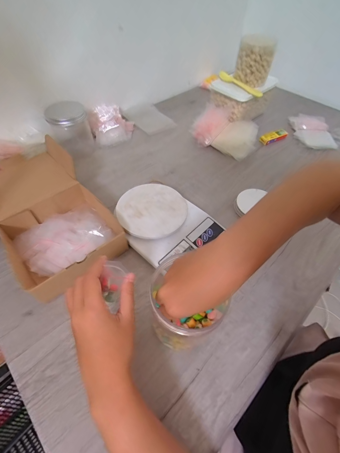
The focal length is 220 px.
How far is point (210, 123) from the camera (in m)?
0.57
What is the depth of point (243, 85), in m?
0.60
